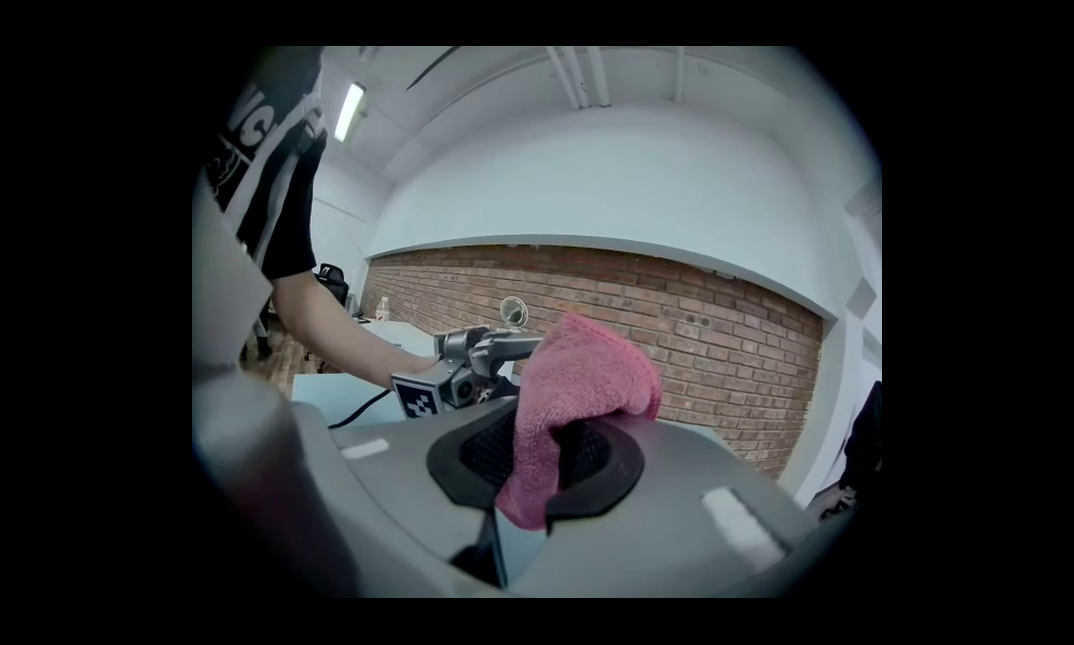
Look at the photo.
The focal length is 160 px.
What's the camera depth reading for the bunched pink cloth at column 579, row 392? About 7.2 cm.
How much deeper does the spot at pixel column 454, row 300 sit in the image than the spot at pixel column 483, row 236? It's 20.2 cm deeper.
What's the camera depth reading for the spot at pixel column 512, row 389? 19.9 cm, roughly.
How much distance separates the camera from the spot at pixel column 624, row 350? It's about 8.7 cm away.
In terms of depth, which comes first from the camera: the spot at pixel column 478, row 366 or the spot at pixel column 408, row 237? The spot at pixel column 478, row 366 sits closer.
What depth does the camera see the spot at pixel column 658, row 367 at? Roughly 56.3 cm.
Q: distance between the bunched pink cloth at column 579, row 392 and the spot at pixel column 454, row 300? My estimate is 112.5 cm.
